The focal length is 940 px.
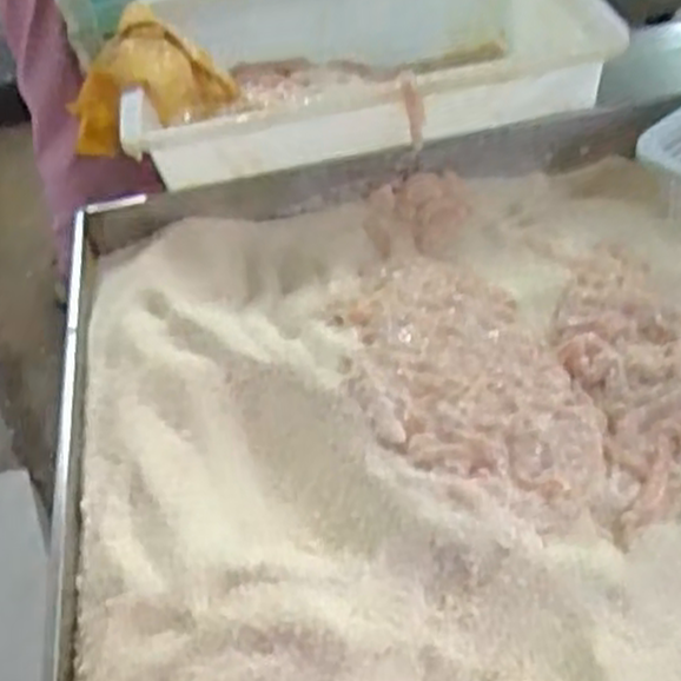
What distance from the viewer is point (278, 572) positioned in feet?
2.062

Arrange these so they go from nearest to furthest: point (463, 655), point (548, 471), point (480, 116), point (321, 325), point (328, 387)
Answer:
point (463, 655) → point (548, 471) → point (328, 387) → point (321, 325) → point (480, 116)

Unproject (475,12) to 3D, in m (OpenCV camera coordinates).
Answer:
(0.177, -0.431, 1.234)

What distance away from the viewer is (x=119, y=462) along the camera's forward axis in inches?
28.30

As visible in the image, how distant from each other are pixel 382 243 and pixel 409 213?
0.047 m

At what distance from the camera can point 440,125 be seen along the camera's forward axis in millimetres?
971

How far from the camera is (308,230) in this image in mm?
977

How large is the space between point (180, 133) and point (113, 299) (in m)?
0.179

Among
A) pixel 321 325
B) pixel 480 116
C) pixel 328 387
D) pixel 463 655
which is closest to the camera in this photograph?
pixel 463 655

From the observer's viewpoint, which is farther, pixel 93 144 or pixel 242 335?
pixel 93 144

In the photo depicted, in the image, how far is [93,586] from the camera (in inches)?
24.89

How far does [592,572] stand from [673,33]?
2.987ft

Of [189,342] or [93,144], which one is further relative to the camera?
[93,144]

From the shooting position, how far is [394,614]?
601mm

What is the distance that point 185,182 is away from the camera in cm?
97.2

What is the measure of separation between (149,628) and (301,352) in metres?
0.294

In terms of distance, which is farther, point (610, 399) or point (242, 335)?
point (242, 335)

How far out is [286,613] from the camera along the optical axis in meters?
0.593

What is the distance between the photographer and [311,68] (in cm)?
119.2

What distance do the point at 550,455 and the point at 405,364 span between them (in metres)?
0.140

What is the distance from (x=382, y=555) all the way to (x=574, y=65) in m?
0.554

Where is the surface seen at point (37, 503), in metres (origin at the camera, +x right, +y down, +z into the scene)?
(-0.551, 0.296, 1.702)

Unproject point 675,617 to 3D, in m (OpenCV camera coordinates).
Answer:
(0.224, 0.186, 0.623)
